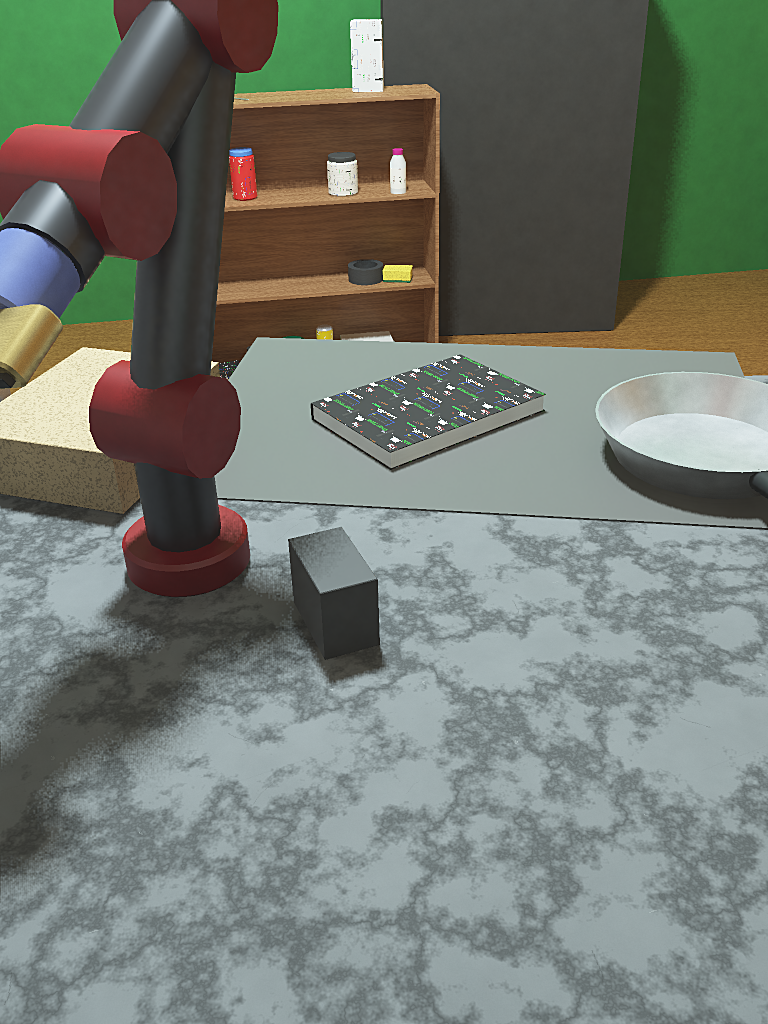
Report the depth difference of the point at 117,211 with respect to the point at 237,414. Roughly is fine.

-0.17 m

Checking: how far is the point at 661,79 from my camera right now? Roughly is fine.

3.48 m

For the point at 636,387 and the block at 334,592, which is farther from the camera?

The point at 636,387

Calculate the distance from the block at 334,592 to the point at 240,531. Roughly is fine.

0.17 m

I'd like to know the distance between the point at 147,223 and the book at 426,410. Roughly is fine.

0.48 m

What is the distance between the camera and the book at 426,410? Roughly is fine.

1.12 m

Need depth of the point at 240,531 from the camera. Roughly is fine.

0.89 m

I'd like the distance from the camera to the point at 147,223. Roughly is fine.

0.70 m

